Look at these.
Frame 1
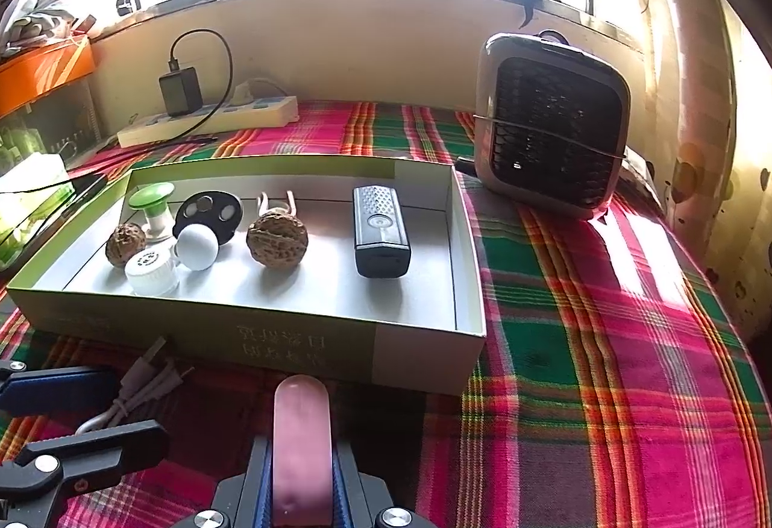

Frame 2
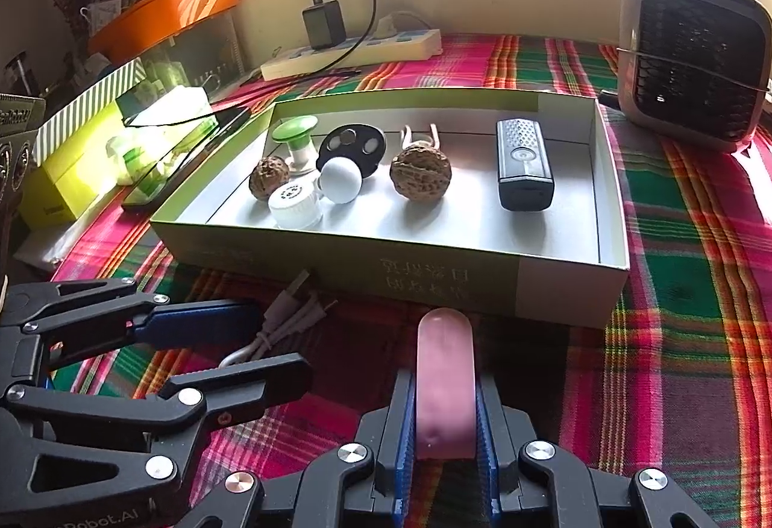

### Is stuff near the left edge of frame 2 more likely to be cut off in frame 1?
yes

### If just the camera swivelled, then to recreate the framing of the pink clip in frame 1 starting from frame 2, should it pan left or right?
right

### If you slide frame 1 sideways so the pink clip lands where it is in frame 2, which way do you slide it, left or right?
right

